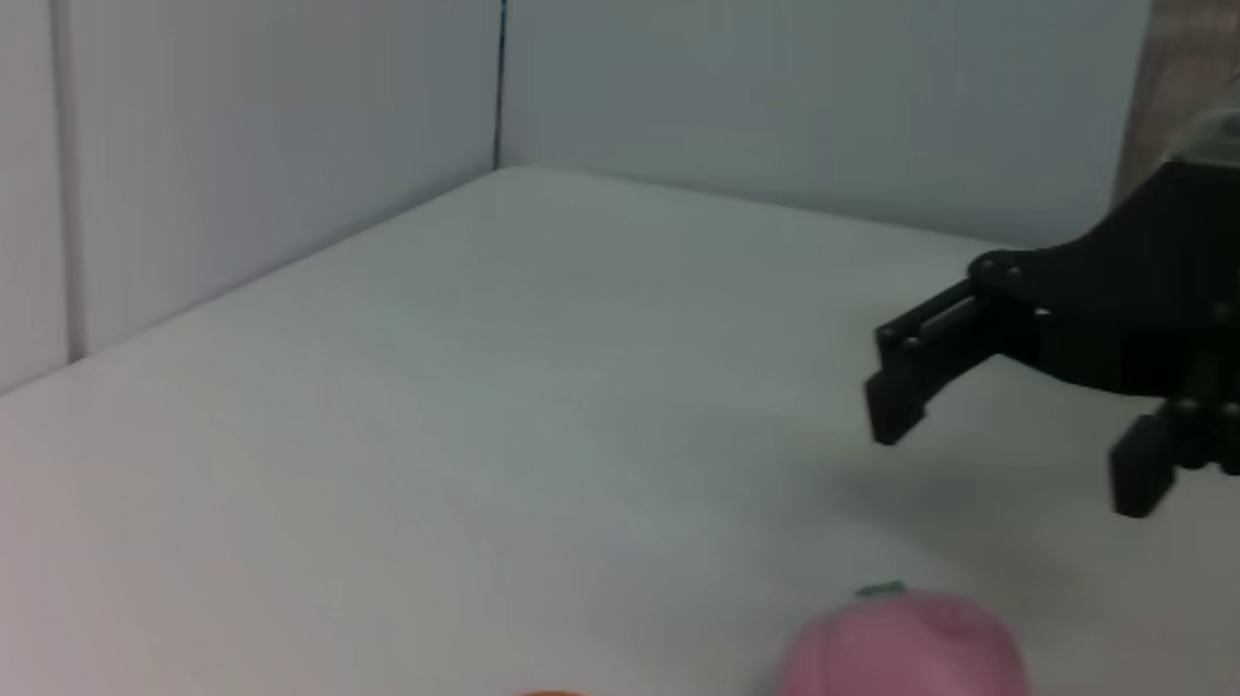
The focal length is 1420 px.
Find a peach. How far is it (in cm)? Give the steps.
Location: (901, 690)
Endpoints: (774, 684), (1027, 684)
Size in the image = 1027 − 774 = 253 px
Real size ≈ 6.7 cm
Depth = focal length × real size ÷ size in the image = 1420 × 6.7 ÷ 253 = 37.6 cm
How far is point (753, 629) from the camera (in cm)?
46.9
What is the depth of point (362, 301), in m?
0.732
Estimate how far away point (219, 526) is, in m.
0.514
